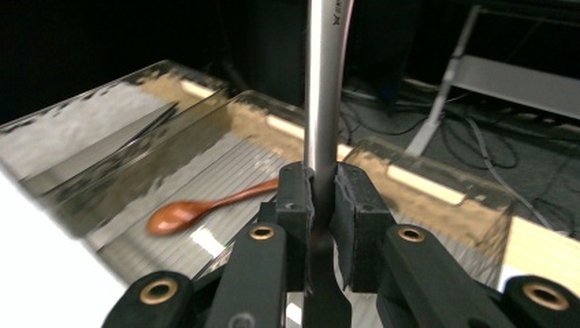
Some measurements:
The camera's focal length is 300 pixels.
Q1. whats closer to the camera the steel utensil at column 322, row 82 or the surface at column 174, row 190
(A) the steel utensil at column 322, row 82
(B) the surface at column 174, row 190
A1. A

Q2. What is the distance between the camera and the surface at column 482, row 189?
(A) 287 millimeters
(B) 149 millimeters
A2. A

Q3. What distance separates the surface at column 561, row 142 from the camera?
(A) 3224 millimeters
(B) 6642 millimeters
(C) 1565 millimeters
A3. C

